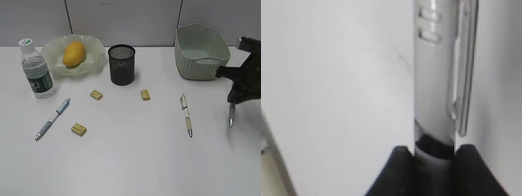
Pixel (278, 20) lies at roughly eighteen centimetres from the camera.
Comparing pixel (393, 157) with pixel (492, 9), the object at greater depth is pixel (492, 9).
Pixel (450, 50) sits ten centimetres from the camera.
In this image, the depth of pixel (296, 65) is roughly nineteen centimetres.
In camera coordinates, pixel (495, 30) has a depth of sixteen centimetres.
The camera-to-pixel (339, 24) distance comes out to eighteen centimetres.
